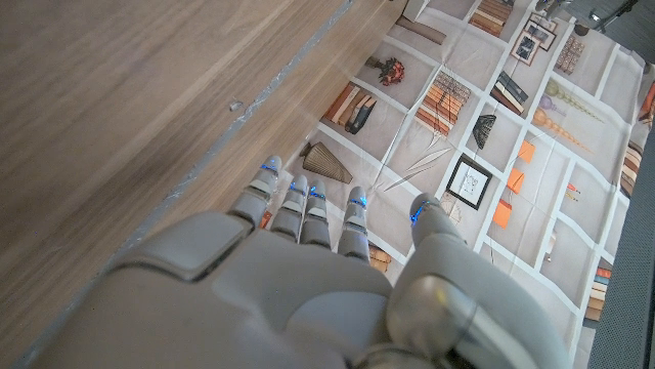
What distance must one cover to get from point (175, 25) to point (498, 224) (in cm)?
70.5

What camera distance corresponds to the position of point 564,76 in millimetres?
718

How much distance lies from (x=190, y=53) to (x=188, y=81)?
1.9cm

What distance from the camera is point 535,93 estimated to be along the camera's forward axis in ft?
2.26

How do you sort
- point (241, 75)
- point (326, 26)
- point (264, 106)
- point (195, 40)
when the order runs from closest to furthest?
point (195, 40) → point (241, 75) → point (264, 106) → point (326, 26)

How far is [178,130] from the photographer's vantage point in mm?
188

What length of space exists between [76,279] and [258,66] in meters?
0.23

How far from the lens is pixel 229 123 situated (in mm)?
246

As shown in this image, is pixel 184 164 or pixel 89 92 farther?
pixel 184 164

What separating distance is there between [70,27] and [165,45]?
0.146 ft

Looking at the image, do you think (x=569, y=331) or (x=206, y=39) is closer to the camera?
(x=206, y=39)

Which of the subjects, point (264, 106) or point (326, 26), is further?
point (326, 26)

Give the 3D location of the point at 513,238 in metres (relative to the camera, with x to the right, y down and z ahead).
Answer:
(0.463, 0.108, 0.580)

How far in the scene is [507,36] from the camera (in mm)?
732

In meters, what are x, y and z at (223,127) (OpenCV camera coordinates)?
(-0.114, -0.063, 0.241)

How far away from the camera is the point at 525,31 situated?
2.443 ft

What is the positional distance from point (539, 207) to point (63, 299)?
2.898 feet

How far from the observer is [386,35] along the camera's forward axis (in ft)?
2.24

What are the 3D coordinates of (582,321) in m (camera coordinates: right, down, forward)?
(0.626, 0.297, 0.567)

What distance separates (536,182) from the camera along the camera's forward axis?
24.49 inches

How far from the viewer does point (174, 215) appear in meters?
0.25

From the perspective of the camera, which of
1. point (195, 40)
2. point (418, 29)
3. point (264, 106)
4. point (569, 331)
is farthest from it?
point (418, 29)

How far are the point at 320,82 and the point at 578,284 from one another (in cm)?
78.7
